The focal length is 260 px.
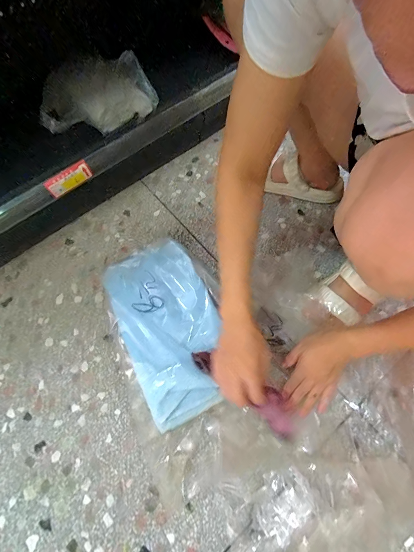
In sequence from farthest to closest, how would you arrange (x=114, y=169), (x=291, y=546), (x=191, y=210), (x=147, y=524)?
(x=191, y=210) → (x=114, y=169) → (x=147, y=524) → (x=291, y=546)

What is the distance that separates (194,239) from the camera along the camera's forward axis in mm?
651

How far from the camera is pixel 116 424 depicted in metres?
0.509

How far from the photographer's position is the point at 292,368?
18.68 inches

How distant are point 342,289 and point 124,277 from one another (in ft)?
1.457

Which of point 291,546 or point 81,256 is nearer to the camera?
point 291,546

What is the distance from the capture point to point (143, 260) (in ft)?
1.842

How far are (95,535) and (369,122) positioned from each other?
0.725 metres

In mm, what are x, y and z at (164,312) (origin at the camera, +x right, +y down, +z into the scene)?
(-84, 72, 519)

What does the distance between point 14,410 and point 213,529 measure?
0.436m

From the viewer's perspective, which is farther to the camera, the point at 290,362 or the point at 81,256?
the point at 81,256

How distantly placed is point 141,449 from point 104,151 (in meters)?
0.612

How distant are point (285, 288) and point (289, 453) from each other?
31.3cm

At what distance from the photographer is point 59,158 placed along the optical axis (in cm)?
56.9

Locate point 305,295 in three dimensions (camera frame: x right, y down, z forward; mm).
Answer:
(201, 40, 535)

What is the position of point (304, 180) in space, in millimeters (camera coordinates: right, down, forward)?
(232, -228, 626)

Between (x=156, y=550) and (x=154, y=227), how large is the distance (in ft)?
2.064

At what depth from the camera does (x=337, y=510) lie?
39.8 cm

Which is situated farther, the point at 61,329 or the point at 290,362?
the point at 61,329

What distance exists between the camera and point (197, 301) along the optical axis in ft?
1.714

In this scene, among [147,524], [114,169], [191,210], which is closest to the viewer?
[147,524]

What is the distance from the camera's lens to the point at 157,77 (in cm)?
60.1

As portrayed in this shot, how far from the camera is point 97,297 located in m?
0.610
